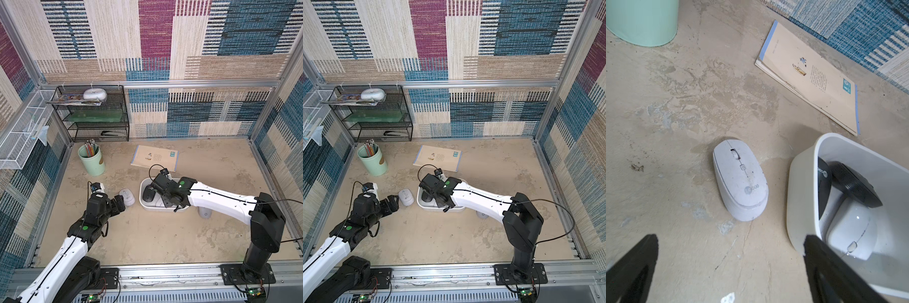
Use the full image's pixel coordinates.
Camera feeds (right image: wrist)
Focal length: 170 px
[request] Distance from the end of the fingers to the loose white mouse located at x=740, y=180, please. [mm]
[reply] ~104 mm
